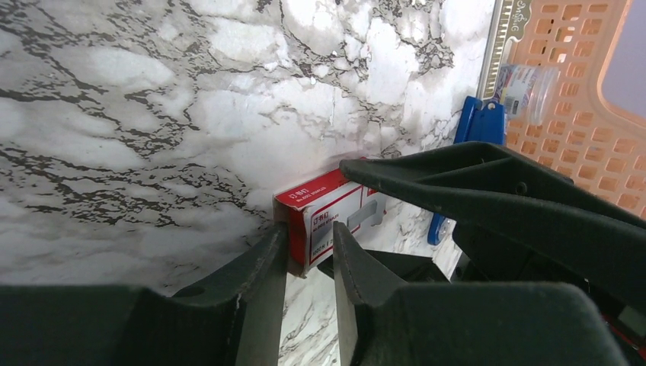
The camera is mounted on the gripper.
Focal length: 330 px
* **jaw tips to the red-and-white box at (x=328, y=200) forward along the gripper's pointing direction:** 0.010 metres
